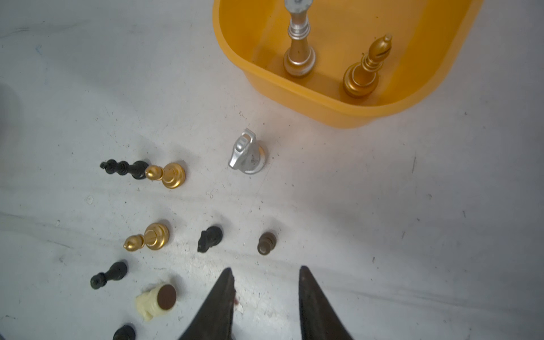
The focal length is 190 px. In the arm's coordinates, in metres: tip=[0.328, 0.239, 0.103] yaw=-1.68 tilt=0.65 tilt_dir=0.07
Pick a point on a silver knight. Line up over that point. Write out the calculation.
Silver knight: pixel (247, 152)
Going straight down, the gripper lands at: (277, 246)
Error right in the picture ≈ -0.019 m
Error up in the picture ≈ 0.071 m
Picture right, in the arm's axes = (cos(yaw), sin(yaw)) = (cos(-1.68), sin(-1.68)) = (-0.109, -0.994)
Picture up, in the arm's axes = (-sin(yaw), cos(yaw)) = (0.994, -0.109)
Move = error right × picture right + error up × picture up = -0.019 × (-0.109, -0.994) + 0.071 × (0.994, -0.109) = (0.073, 0.011) m
Goal = tip + move = (0.328, 0.239) + (0.073, 0.011) = (0.401, 0.250) m
Length of the move = √(0.073² + 0.011²) = 0.074 m
Lined up already (within 0.02 m)? 0.074 ≥ 0.02, so no
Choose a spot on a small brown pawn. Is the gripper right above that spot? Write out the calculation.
Small brown pawn: pixel (266, 242)
Going straight down, the gripper lands at: (277, 246)
Error right in the picture ≈ -0.007 m
Error up in the picture ≈ 0.005 m
Picture right, in the arm's axes = (cos(yaw), sin(yaw)) = (cos(-1.68), sin(-1.68)) = (-0.109, -0.994)
Picture up, in the arm's axes = (-sin(yaw), cos(yaw)) = (0.994, -0.109)
Move = error right × picture right + error up × picture up = -0.007 × (-0.109, -0.994) + 0.005 × (0.994, -0.109) = (0.006, 0.006) m
Goal = tip + move = (0.328, 0.239) + (0.006, 0.006) = (0.334, 0.245) m
Length of the move = √(0.006² + 0.006²) = 0.008 m
Lined up (within 0.02 m)? 0.008 < 0.02, so yes
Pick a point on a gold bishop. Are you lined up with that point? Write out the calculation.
Gold bishop: pixel (364, 70)
Going straight down, the gripper lands at: (277, 246)
Error right in the picture ≈ 0.075 m
Error up in the picture ≈ 0.135 m
Picture right, in the arm's axes = (cos(yaw), sin(yaw)) = (cos(-1.68), sin(-1.68)) = (-0.109, -0.994)
Picture up, in the arm's axes = (-sin(yaw), cos(yaw)) = (0.994, -0.109)
Move = error right × picture right + error up × picture up = 0.075 × (-0.109, -0.994) + 0.135 × (0.994, -0.109) = (0.126, -0.089) m
Goal = tip + move = (0.328, 0.239) + (0.126, -0.089) = (0.454, 0.150) m
Length of the move = √(0.126² + (-0.089)²) = 0.154 m
Lined up (within 0.02 m)? 0.154 ≥ 0.02, so no
